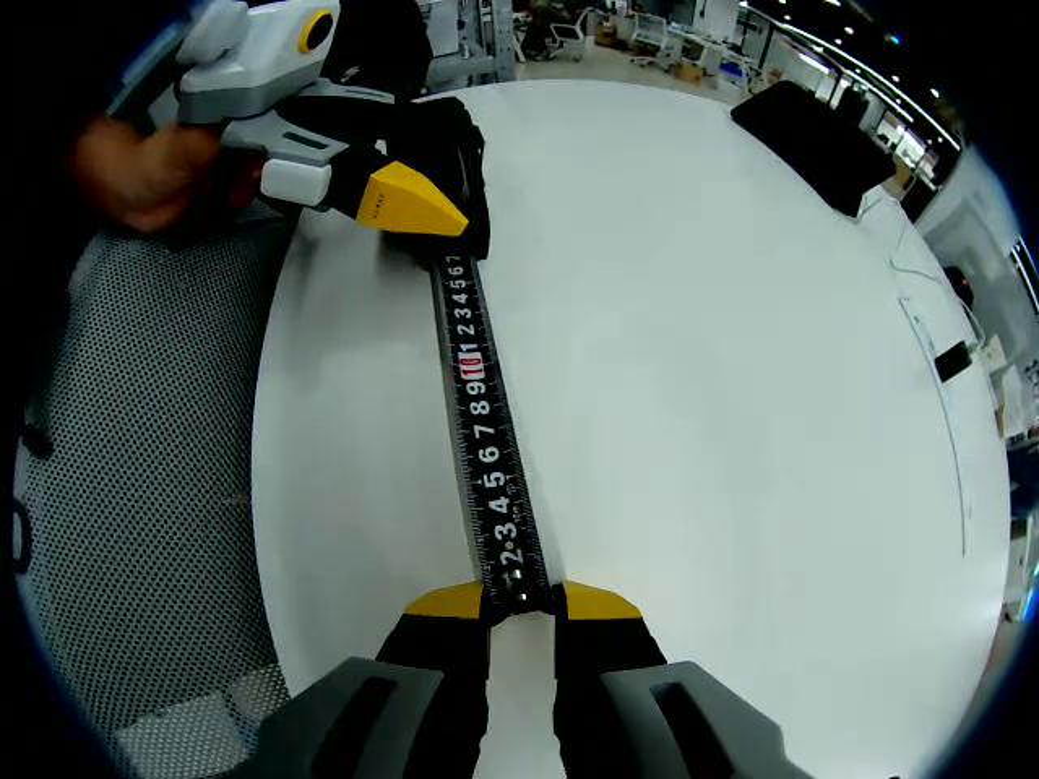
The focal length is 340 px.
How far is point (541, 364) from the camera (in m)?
0.159
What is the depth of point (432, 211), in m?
0.130
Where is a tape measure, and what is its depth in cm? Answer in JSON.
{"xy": [495, 499], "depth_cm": 11.7}
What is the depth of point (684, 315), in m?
0.167
